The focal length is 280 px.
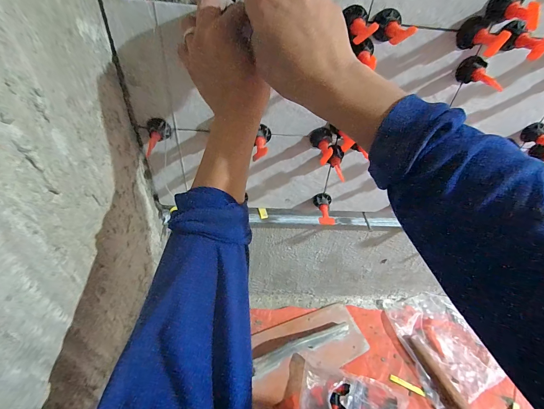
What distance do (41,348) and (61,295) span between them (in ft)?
0.135

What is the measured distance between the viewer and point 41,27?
8.60 inches

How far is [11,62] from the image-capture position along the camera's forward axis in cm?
19.1

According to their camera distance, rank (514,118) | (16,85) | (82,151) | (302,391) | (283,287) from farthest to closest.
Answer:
1. (283,287)
2. (302,391)
3. (514,118)
4. (82,151)
5. (16,85)

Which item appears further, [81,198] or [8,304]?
[81,198]

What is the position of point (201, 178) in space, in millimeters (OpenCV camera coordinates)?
(-66, -25, 267)

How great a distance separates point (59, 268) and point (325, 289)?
2.091ft

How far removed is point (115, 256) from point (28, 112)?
7.51 inches

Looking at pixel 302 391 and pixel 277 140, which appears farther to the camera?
pixel 302 391

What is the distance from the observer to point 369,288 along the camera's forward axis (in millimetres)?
759

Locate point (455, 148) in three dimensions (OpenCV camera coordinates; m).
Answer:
(0.121, -0.037, 0.179)

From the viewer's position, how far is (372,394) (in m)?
0.612

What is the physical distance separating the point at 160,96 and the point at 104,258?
20.7cm

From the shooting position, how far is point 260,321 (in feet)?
2.411

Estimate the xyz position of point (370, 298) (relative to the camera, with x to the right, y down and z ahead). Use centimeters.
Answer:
(28.1, 26.4, 78.5)

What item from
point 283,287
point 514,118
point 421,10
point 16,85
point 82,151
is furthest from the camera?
point 283,287

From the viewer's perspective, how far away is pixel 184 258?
0.238 meters

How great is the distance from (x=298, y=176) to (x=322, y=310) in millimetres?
451

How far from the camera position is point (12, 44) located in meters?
0.192

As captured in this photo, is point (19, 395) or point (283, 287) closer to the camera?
point (19, 395)

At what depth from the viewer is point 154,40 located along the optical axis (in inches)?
12.37

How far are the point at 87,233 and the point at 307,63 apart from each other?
265 mm

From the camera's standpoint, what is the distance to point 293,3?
0.642 feet
